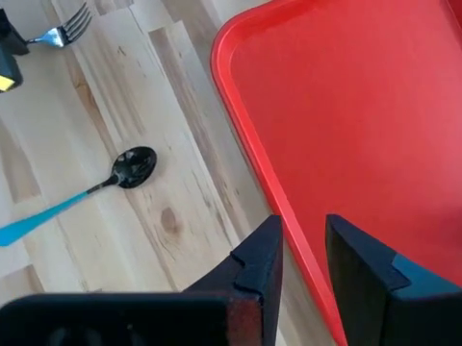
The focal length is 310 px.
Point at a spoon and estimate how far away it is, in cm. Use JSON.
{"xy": [135, 162], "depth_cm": 34.9}
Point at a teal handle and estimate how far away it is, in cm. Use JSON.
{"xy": [12, 232], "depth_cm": 34.9}
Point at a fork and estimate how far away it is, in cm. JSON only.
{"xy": [64, 34], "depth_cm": 36.8}
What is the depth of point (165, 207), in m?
0.37
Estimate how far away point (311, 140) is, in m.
0.39
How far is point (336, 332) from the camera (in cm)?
35.6
